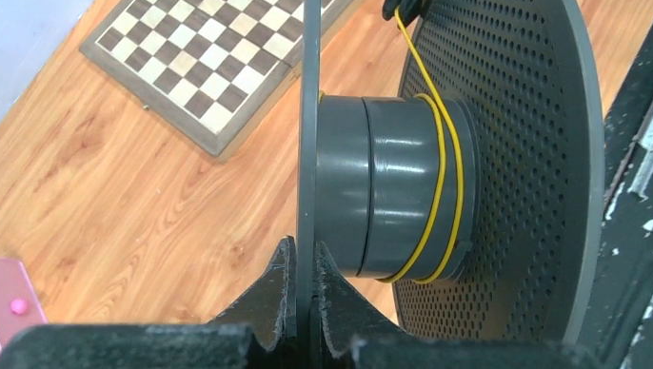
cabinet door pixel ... not in this picture
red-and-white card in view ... no
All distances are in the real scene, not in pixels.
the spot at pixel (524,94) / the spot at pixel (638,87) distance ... 44 cm
